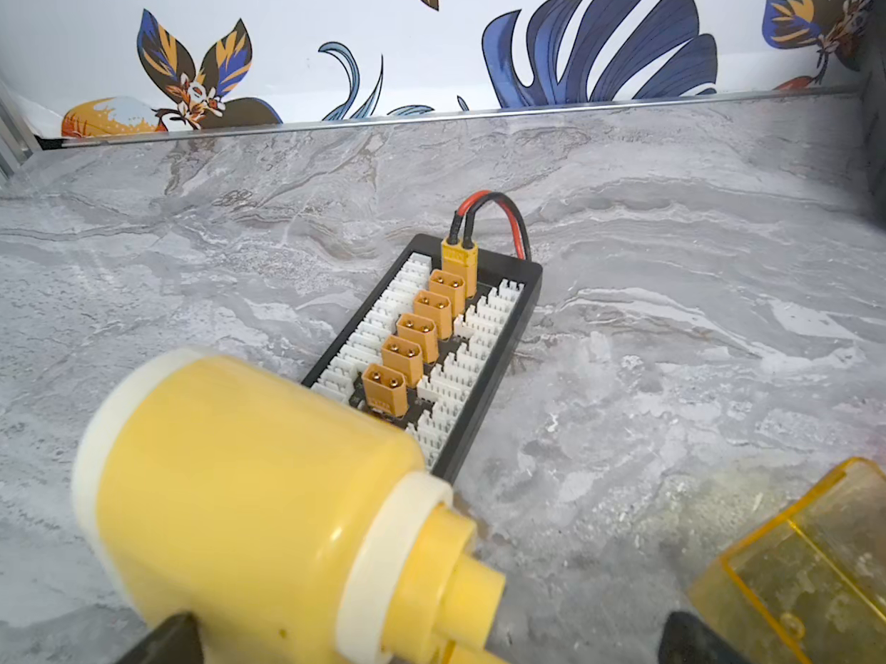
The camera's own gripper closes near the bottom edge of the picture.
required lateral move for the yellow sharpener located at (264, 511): left
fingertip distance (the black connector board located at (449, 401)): 3.6 in
